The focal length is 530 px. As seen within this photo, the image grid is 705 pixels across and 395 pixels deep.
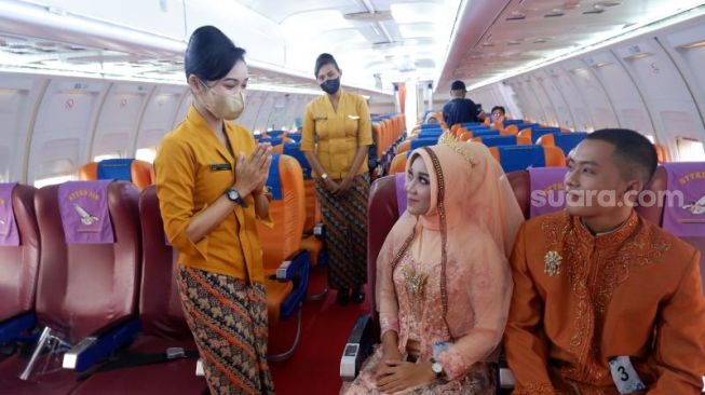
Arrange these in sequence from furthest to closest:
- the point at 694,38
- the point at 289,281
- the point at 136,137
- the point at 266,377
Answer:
the point at 136,137
the point at 694,38
the point at 289,281
the point at 266,377

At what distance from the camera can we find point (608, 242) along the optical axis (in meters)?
1.86

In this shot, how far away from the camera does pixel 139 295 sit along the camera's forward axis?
9.37ft

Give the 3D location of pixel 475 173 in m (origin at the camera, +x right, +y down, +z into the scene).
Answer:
(0.50, -0.10, 2.12)

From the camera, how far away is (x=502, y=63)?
30.9 feet

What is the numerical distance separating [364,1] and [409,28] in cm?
347

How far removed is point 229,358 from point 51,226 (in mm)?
1521

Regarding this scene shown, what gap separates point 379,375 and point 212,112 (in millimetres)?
1224

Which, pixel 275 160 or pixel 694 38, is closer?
pixel 275 160

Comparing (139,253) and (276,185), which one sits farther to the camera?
(276,185)

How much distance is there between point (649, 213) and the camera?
2.31 meters

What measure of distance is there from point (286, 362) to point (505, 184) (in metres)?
2.22

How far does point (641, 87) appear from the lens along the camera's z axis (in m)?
6.68

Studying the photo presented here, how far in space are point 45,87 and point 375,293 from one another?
425 centimetres

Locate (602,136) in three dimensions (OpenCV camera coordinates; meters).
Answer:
(0.88, -0.21, 1.84)

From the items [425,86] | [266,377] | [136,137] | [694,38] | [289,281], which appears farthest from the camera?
[425,86]

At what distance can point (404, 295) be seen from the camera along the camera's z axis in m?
2.22

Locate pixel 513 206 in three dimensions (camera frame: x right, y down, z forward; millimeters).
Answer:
(682, 39, 2232)

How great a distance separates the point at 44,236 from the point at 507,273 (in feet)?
8.17

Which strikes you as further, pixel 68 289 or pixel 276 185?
pixel 276 185

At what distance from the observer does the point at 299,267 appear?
351 cm

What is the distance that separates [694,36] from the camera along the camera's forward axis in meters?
4.43

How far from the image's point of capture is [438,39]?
12570mm
